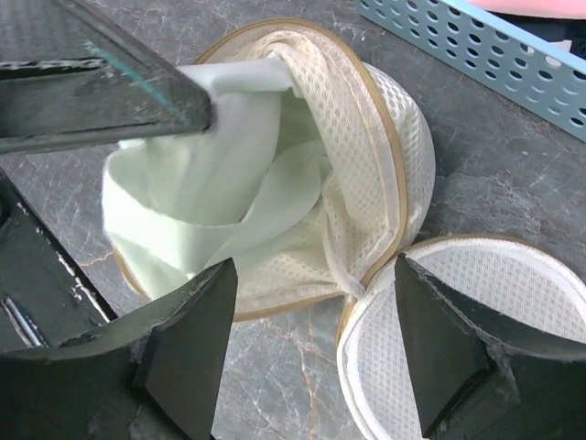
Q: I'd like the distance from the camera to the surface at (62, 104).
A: 5.0 inches
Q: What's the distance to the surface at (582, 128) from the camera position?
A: 9.0 inches
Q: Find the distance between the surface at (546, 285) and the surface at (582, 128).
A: 3.9 inches
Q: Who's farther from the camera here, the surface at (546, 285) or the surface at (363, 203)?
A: the surface at (546, 285)
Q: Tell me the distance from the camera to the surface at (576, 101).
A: 8.2 inches
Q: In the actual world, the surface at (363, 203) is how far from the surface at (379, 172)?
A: 0.8 inches
